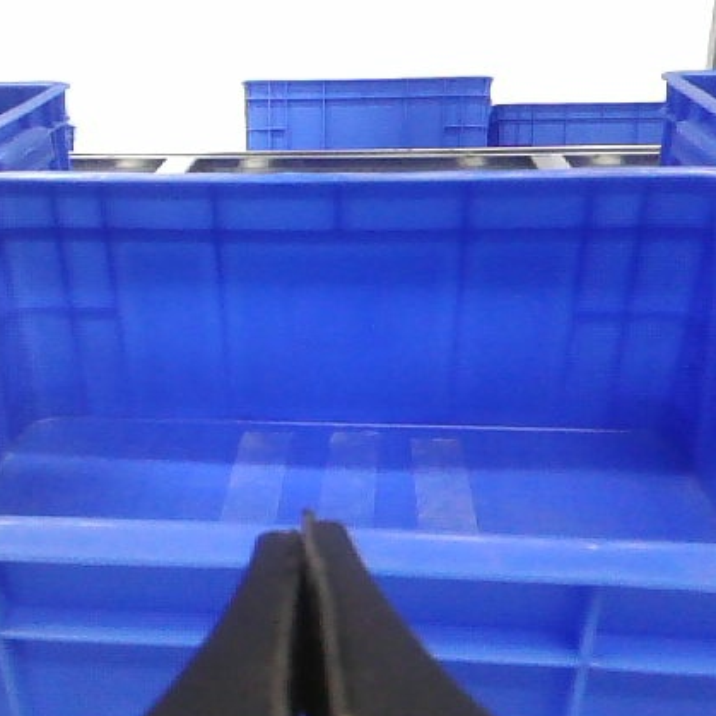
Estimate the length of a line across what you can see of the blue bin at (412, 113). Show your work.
Real size ≈ 42.0 cm
Edges: (247, 116), (489, 111)
Size in pixels = √((489 − 247)² + (116 − 111)²) = 242 px
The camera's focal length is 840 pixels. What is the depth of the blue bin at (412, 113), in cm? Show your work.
Distance from the camera = focal length × real size / size in pixels = 840 × 42.0 / 242 = 145.8 cm
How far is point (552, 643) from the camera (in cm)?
19.4
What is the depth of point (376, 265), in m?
0.479
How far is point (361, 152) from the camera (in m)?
1.147
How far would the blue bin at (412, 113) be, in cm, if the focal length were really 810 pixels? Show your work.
Distance from the camera = focal length × real size / size in pixels = 810 × 42.0 / 242 = 140.6 cm
